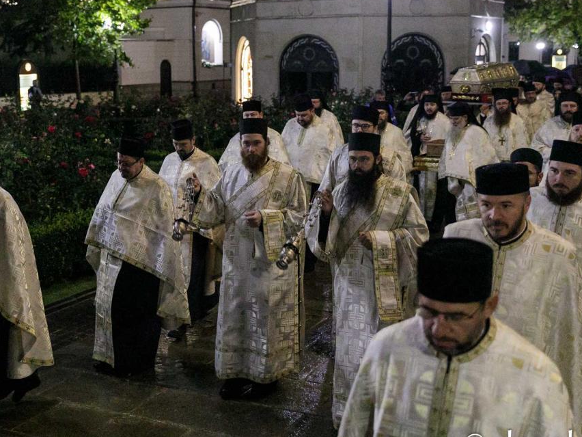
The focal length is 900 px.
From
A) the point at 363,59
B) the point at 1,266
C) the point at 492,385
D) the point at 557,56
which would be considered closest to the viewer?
the point at 492,385

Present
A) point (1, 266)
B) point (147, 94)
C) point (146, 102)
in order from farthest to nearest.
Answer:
point (147, 94) > point (146, 102) > point (1, 266)

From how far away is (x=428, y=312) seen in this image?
9.75 ft

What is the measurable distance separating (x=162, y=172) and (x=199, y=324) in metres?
1.63

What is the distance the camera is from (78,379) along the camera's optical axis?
729cm

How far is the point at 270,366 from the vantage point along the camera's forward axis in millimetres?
6791

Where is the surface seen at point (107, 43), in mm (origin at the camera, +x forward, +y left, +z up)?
(25178, 5190, 4947)

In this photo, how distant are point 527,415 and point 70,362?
5.51 metres

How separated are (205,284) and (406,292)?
131 inches

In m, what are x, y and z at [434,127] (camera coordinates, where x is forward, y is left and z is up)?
(13.33, -2.13, 1.35)

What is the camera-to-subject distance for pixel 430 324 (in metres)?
2.98

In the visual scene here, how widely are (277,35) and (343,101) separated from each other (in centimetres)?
1133

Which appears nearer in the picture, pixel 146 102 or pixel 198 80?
pixel 146 102

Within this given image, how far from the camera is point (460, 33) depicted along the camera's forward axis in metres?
28.4

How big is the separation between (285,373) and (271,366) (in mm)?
166

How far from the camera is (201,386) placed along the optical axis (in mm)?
7151

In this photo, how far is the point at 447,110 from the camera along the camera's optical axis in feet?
38.2

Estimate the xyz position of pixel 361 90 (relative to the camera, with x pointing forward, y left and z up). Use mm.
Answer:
(28126, -2222, 4016)

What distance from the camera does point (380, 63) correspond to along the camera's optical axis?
28739 mm

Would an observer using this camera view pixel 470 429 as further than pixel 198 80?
No

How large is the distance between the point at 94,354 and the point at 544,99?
12.3m

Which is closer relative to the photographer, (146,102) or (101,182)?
(101,182)

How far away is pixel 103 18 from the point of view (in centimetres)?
2435
